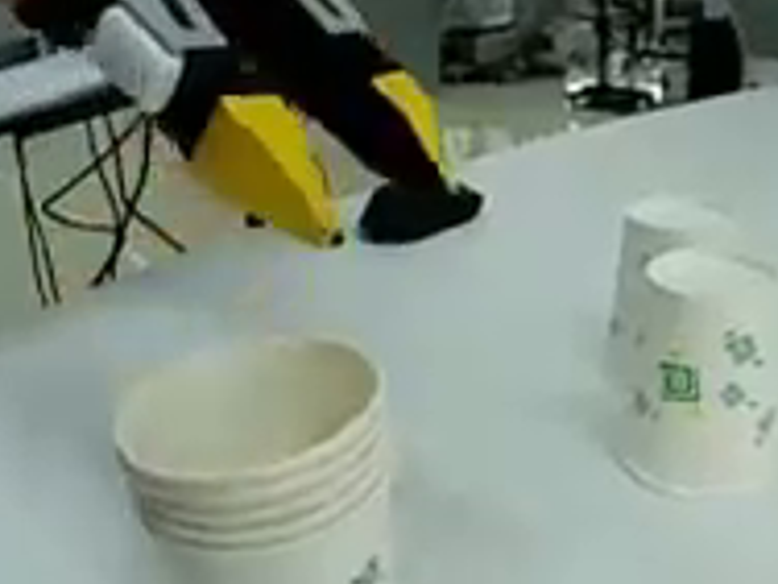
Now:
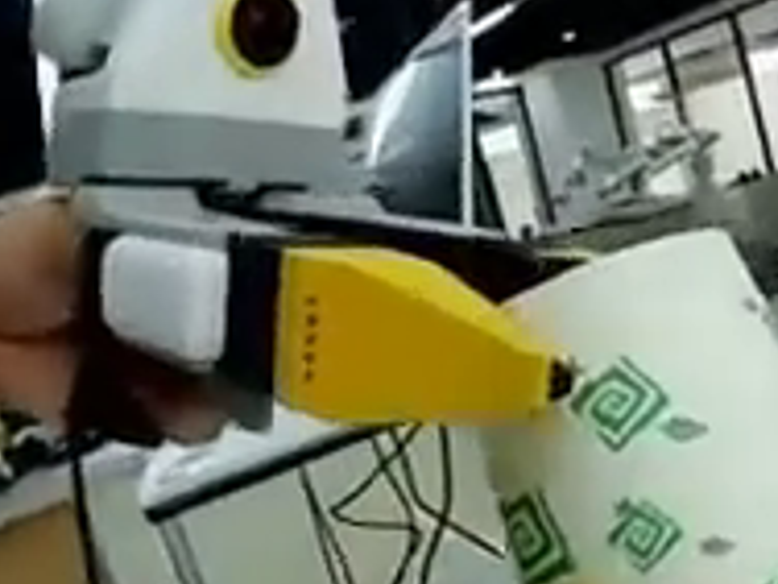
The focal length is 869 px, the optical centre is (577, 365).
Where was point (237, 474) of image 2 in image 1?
out of view
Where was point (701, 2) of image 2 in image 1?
out of view
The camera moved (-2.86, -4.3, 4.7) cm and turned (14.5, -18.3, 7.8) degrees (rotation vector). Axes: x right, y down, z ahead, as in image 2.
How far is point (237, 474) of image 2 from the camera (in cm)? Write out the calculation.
Match in image 1: out of view, so can't triangulate
Estimated depth ≈ 52.0 cm
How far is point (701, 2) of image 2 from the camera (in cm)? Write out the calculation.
Match in image 1: out of view, so can't triangulate
Estimated depth ≈ 537.1 cm
